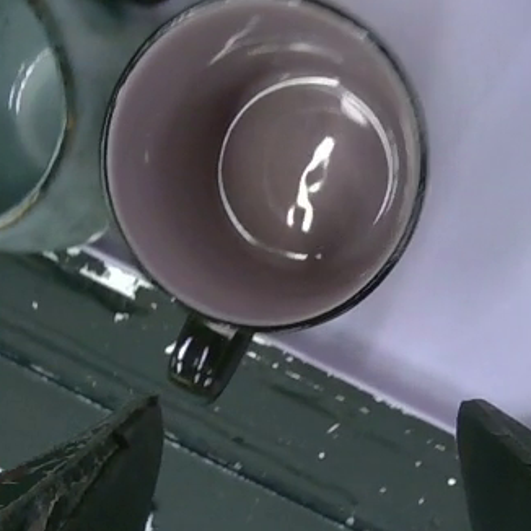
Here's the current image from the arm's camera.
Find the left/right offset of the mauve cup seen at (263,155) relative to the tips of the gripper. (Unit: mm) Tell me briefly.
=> Maybe 19mm to the left.
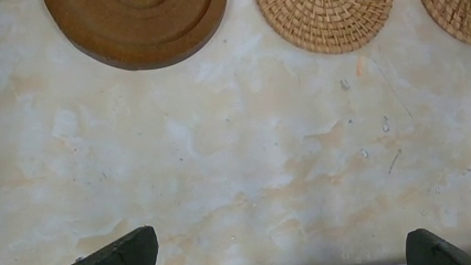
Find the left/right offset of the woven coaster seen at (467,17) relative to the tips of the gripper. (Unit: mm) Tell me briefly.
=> Maybe 130mm to the right.
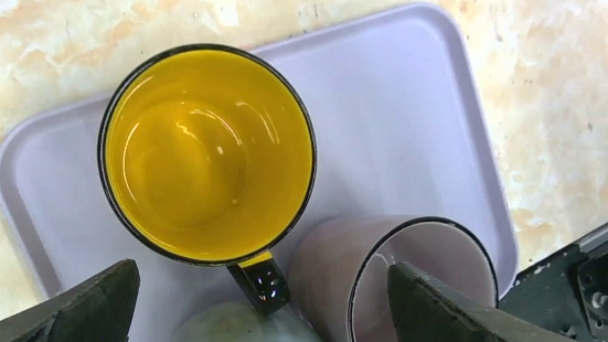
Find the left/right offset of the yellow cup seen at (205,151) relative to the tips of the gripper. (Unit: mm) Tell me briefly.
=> Maybe 33mm to the left.
